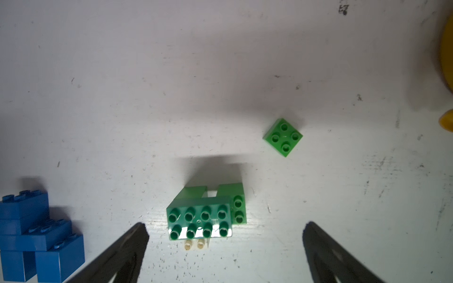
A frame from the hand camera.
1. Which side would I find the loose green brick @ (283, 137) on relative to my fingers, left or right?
right
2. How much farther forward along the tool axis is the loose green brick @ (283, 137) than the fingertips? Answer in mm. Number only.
107
